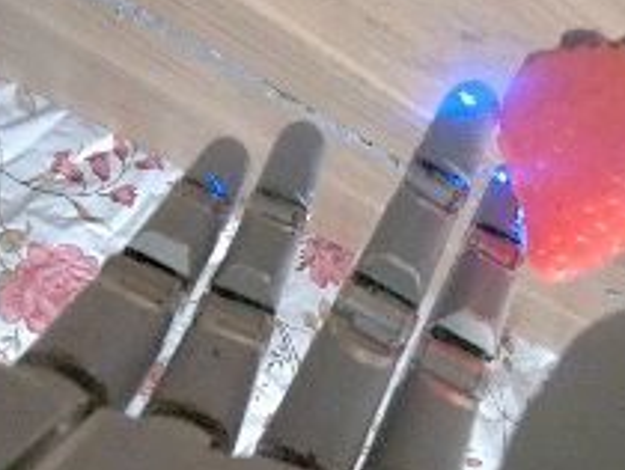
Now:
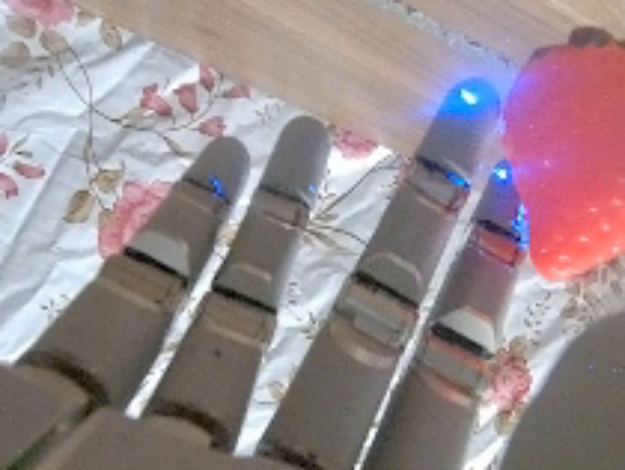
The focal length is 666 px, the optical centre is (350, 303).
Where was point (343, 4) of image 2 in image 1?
[250, 99]
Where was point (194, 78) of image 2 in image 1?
[108, 147]
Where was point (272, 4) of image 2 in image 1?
[184, 92]
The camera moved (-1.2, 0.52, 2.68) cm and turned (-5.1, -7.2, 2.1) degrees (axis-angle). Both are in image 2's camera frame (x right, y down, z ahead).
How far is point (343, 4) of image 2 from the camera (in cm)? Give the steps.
Same point in image 1: (250, 99)
Lens distortion: small, but non-square pixels can throw off triangulation
Estimated depth ≈ 37.6 cm
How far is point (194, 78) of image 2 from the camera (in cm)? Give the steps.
Same point in image 1: (108, 147)
Lens distortion: small, but non-square pixels can throw off triangulation
Estimated depth ≈ 57.6 cm
